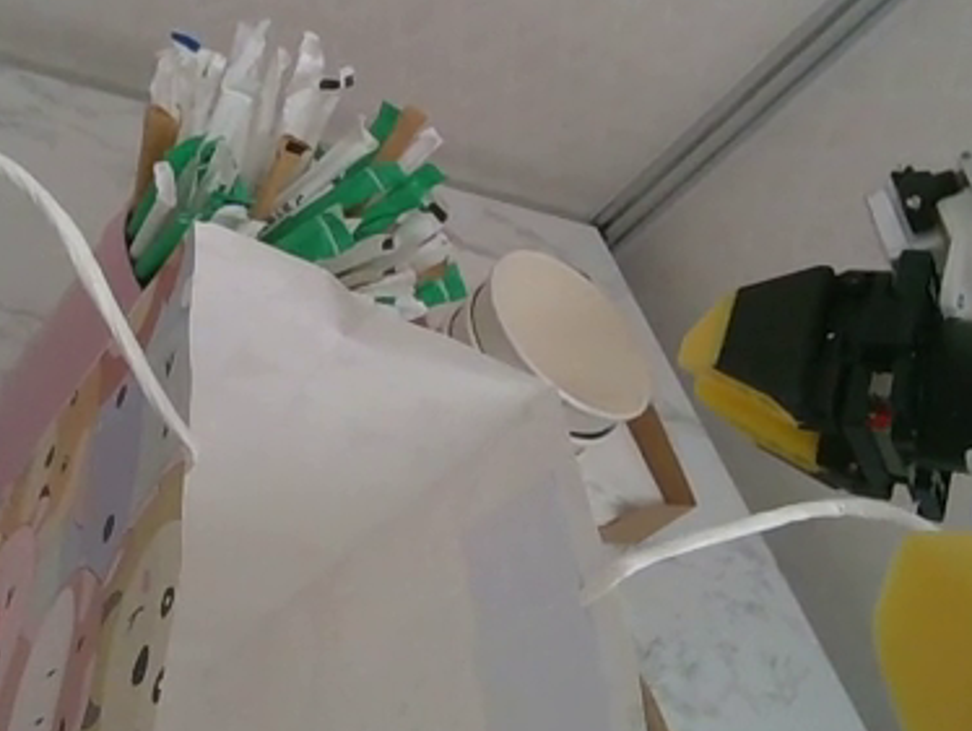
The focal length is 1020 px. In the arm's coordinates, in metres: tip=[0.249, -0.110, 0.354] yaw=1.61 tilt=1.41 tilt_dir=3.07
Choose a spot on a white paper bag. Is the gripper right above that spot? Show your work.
White paper bag: pixel (401, 706)
Going straight down, the gripper lands: below the picture
Error right in the picture ≈ 0.112 m
Error up in the picture ≈ 0.082 m
Picture right, in the arm's axes = (cos(yaw), sin(yaw)) = (cos(1.61), sin(1.61)) = (-0.039, 0.999)
Picture up, in the arm's axes = (-sin(yaw), cos(yaw)) = (-0.999, -0.039)
Move = error right × picture right + error up × picture up = 0.112 × (-0.039, 0.999) + 0.082 × (-0.999, -0.039) = (-0.086, 0.109) m
New position = tip + move = (0.249, -0.110) + (-0.086, 0.109) = (0.163, -0.001) m
Length of the move = √((-0.086)² + 0.109²) = 0.139 m
Lined up (within 0.02 m)? 0.139 ≥ 0.02, so no
